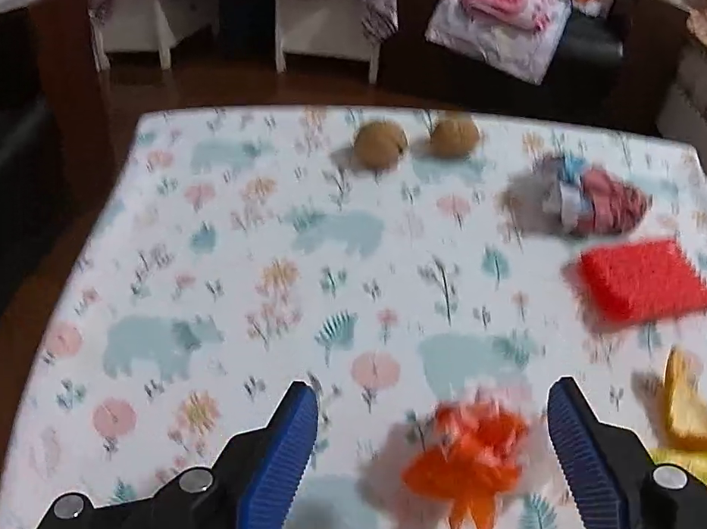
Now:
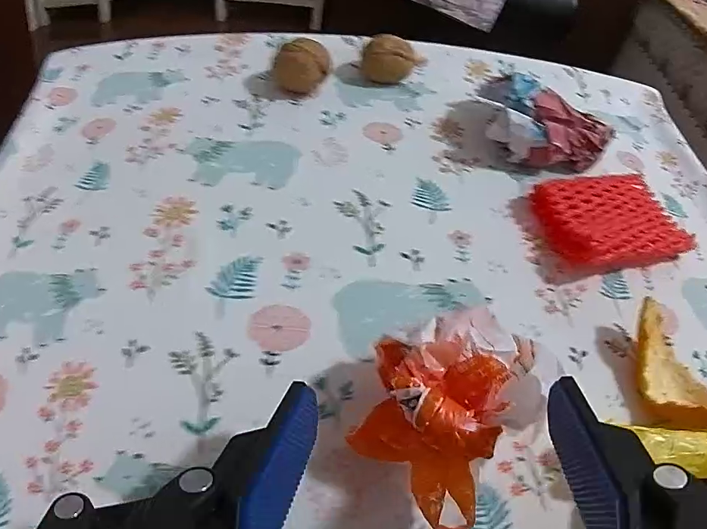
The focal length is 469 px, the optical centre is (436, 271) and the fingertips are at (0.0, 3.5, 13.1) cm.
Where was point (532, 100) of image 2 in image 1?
[580, 177]
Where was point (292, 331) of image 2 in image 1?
[387, 374]
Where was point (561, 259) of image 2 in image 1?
[604, 315]
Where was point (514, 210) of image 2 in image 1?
[564, 274]
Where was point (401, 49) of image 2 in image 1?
[466, 131]
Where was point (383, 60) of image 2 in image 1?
[451, 142]
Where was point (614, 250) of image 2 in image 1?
[649, 306]
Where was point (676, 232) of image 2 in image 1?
[705, 288]
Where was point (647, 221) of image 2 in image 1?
[679, 279]
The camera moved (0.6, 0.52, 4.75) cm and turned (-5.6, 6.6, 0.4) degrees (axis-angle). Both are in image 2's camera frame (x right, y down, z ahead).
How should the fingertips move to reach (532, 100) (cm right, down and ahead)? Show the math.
In image 1: (580, 177)
Lens distortion: too large to triangulate
Estimated depth ≈ 25.1 cm
Right of the camera ≈ 5.5 cm
Down from the camera ≈ -9.8 cm
Offset = (right, down, depth) - fingertips = (5.5, -9.8, 25.1) - (0.0, 3.5, 13.1) = (5.5, -13.3, 12.0) cm
Between the fingers? no
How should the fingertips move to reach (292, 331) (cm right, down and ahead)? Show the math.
In image 1: (387, 374)
Lens distortion: too large to triangulate
Estimated depth ≈ 17.1 cm
Right of the camera ≈ -5.4 cm
Down from the camera ≈ 2.3 cm
Offset = (right, down, depth) - fingertips = (-5.4, 2.3, 17.1) - (0.0, 3.5, 13.1) = (-5.4, -1.2, 4.0) cm
Between the fingers? no
